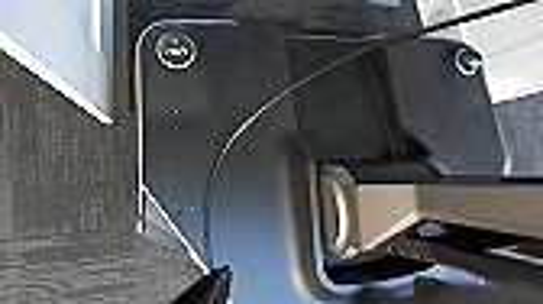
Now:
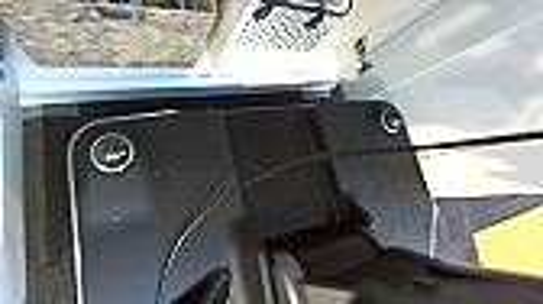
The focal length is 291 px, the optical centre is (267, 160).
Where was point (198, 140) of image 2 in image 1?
[258, 52]
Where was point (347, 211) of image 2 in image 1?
[405, 148]
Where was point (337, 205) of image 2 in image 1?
[395, 141]
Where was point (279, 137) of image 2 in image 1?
[339, 66]
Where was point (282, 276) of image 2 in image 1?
[331, 181]
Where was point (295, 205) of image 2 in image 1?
[349, 134]
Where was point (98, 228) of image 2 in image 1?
[159, 116]
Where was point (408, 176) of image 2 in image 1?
[480, 123]
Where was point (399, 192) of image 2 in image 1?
[466, 138]
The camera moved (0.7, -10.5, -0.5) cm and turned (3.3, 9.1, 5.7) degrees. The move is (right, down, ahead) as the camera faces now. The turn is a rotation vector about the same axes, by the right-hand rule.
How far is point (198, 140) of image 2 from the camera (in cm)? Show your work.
Same point in image 1: (258, 52)
Lens distortion: small
With the camera's turn undone = (258, 52) rotated by (-3.3, -9.1, -5.7) degrees = (202, 72)
Disparity in y = 72 - 140 = -68 px
Pixels from centre = 72 - 160 = -88 px
Depth = (focal length * move down - pixels from centre * move ahead) / disparity = (291 * (-10.5) - (-88) * (-0.5)) / (-68) = (-3055.5 - 44) / (-68) = -3099.5 / (-68) = 45.6 cm
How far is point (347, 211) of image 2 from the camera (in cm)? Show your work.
Same point in image 1: (405, 148)
Lens distortion: small
With the camera's turn undone = (405, 148) rotated by (-3.3, -9.1, -5.7) degrees = (351, 154)
Disparity in y = 154 - 211 = -57 px
Pixels from centre = 154 - 160 = -6 px
Depth = (focal length * move down - pixels from centre * move ahead) / disparity = (291 * (-10.5) - (-6) * (-0.5)) / (-57) = (-3055.5 - 3) / (-57) = -3058.5 / (-57) = 53.7 cm
